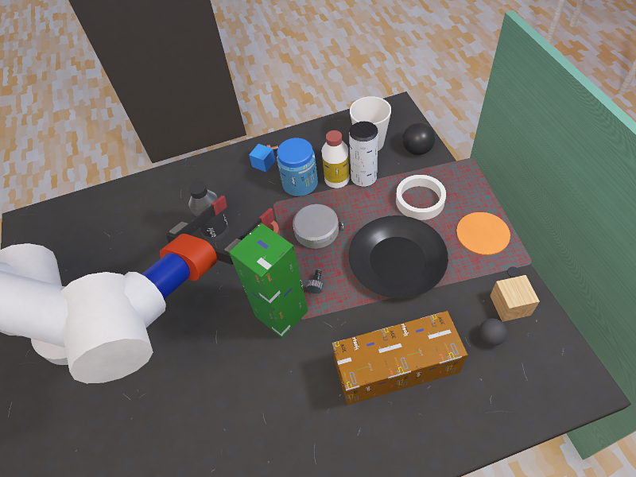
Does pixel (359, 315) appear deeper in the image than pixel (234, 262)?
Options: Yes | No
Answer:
Yes
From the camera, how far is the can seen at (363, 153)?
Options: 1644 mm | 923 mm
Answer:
923 mm
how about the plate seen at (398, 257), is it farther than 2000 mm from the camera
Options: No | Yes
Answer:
No
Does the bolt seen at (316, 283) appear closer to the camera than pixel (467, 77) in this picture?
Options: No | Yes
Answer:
Yes
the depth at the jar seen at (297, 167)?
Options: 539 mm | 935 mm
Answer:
935 mm
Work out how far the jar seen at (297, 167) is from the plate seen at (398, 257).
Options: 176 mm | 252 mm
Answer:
252 mm
